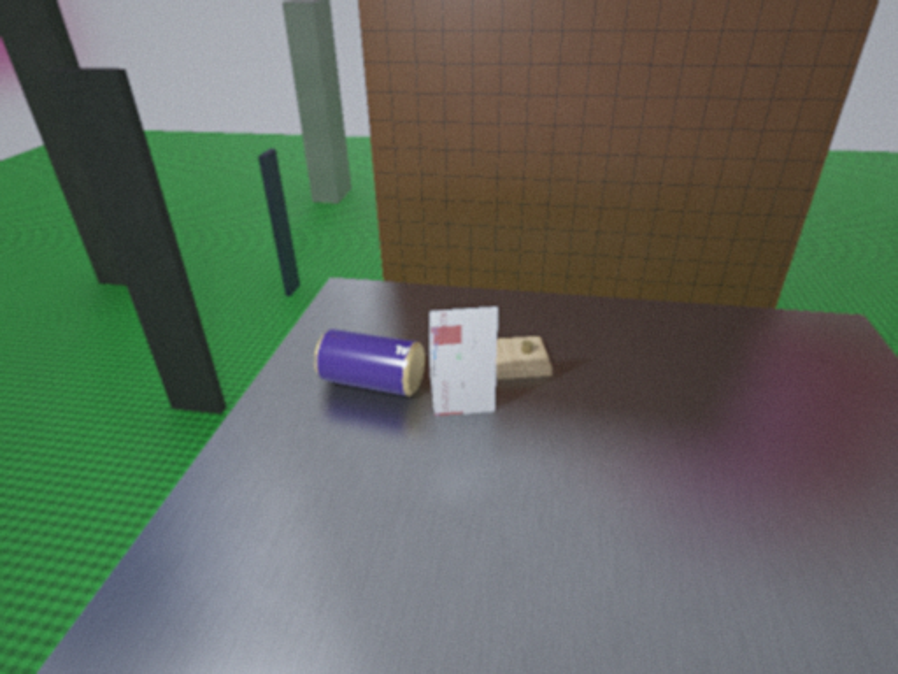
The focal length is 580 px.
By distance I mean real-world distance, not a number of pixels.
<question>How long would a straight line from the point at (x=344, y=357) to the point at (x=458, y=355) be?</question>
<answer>Approx. 0.146 metres</answer>
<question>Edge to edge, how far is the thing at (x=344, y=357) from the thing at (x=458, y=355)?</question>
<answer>Approx. 0.010 metres</answer>
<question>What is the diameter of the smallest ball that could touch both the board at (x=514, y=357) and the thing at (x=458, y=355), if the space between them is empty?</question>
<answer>Approx. 0.014 metres</answer>
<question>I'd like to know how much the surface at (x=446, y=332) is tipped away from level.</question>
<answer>Approx. 90°</answer>
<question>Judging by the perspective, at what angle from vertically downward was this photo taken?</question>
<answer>Approx. 56°</answer>
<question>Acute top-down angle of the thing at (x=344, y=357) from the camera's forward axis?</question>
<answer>Approx. 72°</answer>
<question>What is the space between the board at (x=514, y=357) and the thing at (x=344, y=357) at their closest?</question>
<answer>Approx. 0.092 metres</answer>
